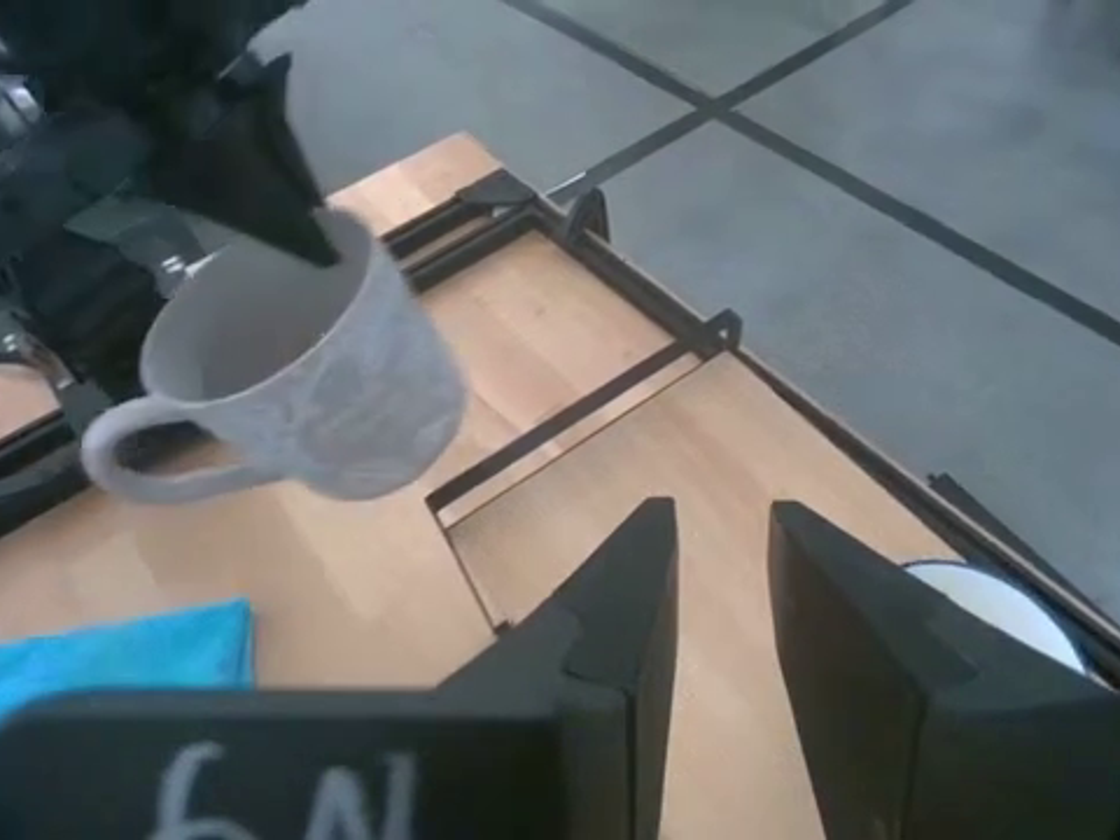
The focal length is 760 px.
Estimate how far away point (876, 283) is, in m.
1.892
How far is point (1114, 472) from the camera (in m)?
1.533
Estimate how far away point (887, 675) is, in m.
0.065
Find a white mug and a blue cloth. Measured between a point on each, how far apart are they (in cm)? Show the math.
White mug: at (283, 327), depth ≈ 35.1 cm
Blue cloth: at (180, 649), depth ≈ 49.7 cm
Offset in the image plane ≈ 24.0 cm
Depth offset = 49.7 − 35.1 = 14.6 cm
Straight-line distance = √(offset in the image plane² + depth offset²) = √(24.0² + 14.6²) = 28.1 cm
